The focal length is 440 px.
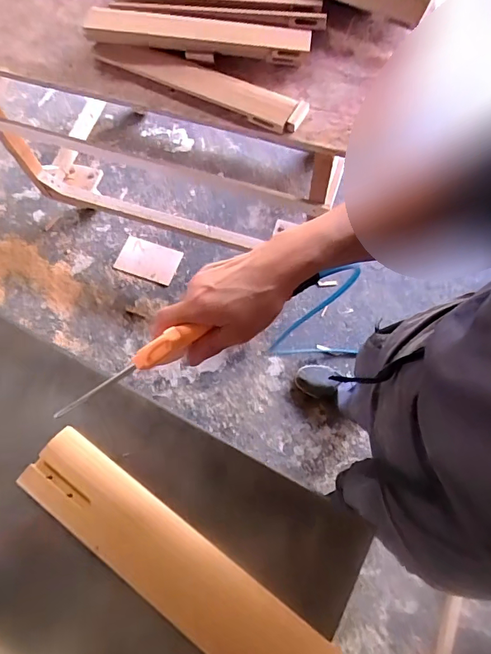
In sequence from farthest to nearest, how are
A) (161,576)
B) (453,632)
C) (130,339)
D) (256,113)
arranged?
(130,339), (453,632), (256,113), (161,576)

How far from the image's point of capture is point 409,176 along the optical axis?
245.5cm

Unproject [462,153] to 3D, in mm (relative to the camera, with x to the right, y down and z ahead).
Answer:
(1227, -980, 2474)

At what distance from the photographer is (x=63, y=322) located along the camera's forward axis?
1588 millimetres

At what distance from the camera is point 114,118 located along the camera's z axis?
1.869 m

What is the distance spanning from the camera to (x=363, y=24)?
0.932 m

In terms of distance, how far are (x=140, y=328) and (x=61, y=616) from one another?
112.9 centimetres

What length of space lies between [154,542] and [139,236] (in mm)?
1387

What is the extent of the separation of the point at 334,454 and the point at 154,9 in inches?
49.84

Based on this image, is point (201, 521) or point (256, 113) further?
point (256, 113)

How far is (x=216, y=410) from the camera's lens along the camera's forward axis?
1.440 metres

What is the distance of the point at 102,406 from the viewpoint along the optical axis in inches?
20.93

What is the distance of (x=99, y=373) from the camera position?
55.7 centimetres

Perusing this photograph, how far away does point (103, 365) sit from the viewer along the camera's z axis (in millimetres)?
1576

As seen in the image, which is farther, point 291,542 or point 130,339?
point 130,339

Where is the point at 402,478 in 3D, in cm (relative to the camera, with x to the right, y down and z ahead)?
(17.4, 16.8, 48.6)

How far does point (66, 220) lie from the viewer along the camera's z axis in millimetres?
1736

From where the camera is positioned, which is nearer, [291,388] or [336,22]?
[336,22]

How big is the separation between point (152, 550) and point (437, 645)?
1144 mm

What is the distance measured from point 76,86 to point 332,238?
79.8cm

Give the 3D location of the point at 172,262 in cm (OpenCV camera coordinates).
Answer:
(-27.6, -24.4, 165.8)

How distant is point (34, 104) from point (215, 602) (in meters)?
2.128

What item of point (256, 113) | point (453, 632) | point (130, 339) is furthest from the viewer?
point (130, 339)
